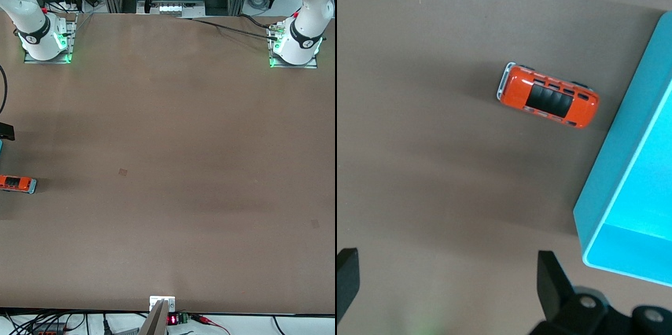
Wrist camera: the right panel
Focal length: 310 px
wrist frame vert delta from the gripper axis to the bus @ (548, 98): 9.4 cm up.
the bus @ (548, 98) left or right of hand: Right.
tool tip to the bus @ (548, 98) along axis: 20.1 cm.
